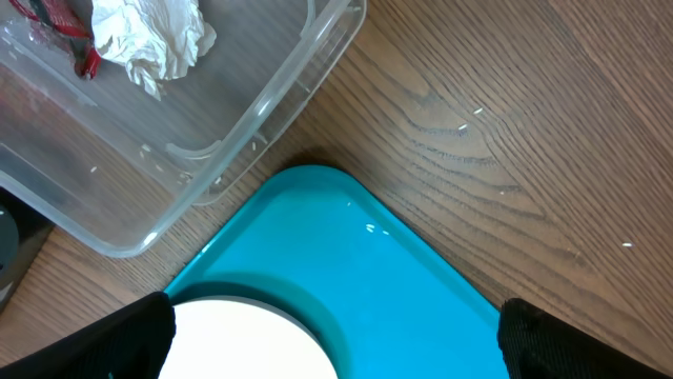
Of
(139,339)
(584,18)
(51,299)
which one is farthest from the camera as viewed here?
(51,299)

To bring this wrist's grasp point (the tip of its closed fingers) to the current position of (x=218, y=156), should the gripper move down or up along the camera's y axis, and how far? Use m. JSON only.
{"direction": "up", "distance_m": 0.049}

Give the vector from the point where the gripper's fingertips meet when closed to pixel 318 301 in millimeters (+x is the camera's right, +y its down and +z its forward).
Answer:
(-16, 58, 185)

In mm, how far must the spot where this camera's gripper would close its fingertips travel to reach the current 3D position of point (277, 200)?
171

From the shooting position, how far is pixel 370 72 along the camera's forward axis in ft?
0.776

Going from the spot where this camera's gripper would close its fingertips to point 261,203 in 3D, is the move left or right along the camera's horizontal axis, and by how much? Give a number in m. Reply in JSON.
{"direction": "left", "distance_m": 0.057}

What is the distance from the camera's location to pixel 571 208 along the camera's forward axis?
260 millimetres

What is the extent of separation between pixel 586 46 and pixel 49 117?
0.382 m

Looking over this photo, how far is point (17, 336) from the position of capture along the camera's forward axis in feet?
0.974

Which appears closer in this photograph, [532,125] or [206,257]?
[532,125]

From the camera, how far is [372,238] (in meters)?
0.265

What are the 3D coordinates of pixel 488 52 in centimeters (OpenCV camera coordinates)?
(10.2, -9.4, 23.2)

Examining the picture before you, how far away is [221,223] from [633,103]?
314mm

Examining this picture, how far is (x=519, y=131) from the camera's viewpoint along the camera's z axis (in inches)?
9.66

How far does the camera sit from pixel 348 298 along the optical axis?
10.99 inches

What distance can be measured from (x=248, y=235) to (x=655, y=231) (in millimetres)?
317

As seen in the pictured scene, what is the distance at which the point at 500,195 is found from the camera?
0.846 feet

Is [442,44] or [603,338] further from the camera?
[603,338]

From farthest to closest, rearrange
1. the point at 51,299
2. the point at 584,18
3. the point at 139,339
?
the point at 51,299
the point at 584,18
the point at 139,339

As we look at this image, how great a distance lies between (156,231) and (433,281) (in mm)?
206

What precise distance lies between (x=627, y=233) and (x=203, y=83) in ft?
1.114

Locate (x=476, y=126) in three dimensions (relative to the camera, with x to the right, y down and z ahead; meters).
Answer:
(0.099, -0.046, 0.245)

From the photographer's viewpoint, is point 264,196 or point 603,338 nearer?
point 264,196

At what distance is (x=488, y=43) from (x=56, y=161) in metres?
0.325

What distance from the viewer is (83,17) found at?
8.78 inches

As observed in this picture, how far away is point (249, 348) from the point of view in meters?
0.280

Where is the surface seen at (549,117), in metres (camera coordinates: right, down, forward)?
(0.151, -0.052, 0.242)
